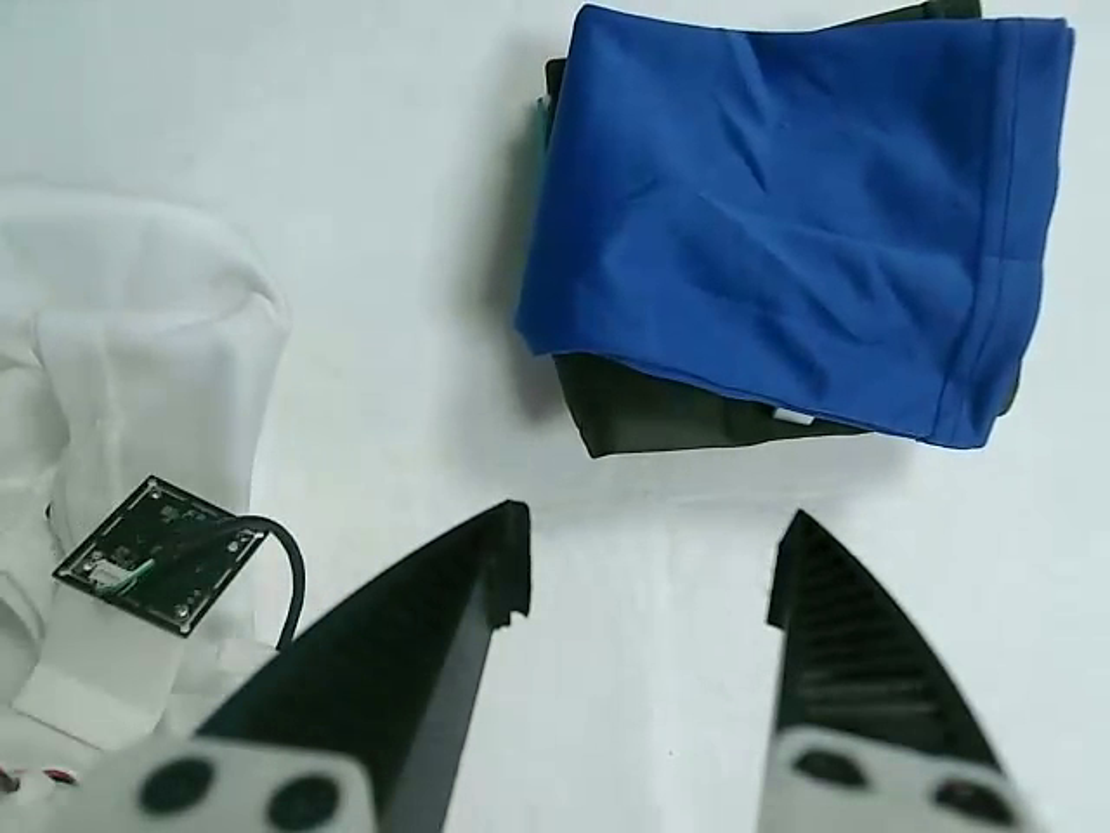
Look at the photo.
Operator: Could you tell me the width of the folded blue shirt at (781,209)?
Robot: Around 16.4 centimeters across.
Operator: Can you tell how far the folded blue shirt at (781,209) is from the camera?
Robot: Roughly 25.8 centimeters from the viewpoint.
